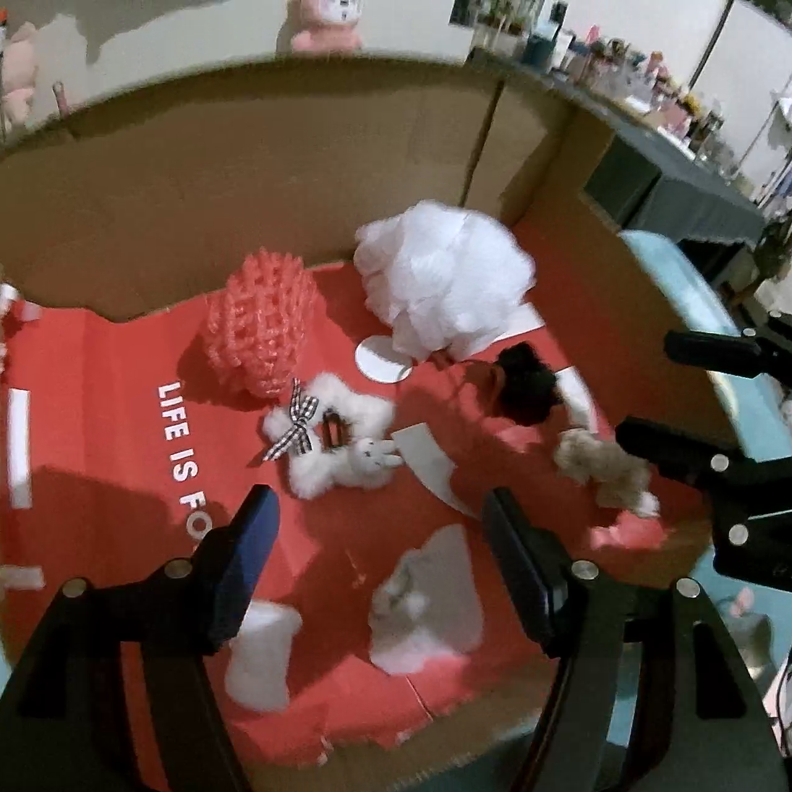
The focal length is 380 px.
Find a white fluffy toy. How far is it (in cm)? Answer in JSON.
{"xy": [366, 462], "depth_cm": 16.3}
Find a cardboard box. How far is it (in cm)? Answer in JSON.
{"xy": [126, 210], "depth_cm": 13.8}
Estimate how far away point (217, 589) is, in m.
0.069
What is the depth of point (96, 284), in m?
0.161
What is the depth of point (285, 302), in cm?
15.4
